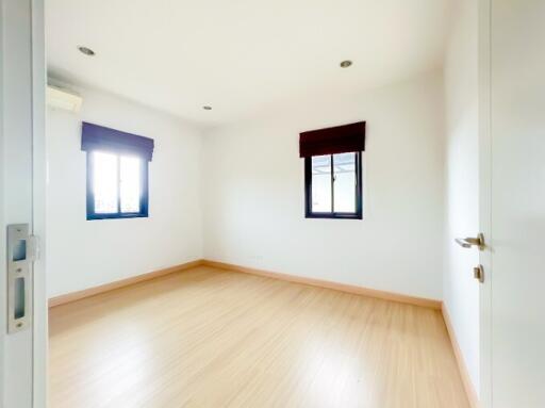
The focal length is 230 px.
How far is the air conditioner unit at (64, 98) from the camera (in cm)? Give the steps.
Edge pixels: (46, 95), (82, 104)
Real span ≈ 40.6 cm
Apparent span = sqrt((82 - 46)^2 + (104 - 95)^2) = 37 px
Depth = focal length * real span / apparent span = 230 * 40.6 / 37 = 252.4 cm
